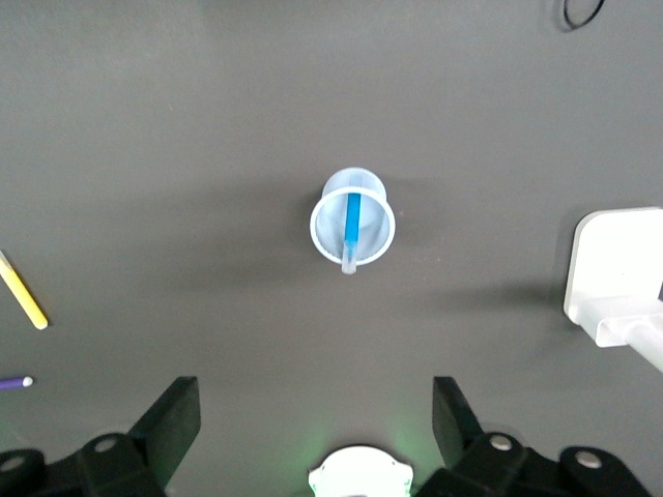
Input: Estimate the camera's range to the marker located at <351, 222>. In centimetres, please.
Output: The depth is 44.3 cm.
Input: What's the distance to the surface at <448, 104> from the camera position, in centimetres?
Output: Its depth is about 46.1 cm.
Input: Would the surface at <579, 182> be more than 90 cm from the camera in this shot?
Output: no
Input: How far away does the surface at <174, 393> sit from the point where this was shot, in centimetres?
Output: Close to 13.3 cm.
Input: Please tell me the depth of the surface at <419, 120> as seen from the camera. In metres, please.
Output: It's 0.470 m away.
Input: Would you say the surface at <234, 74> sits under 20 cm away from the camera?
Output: no
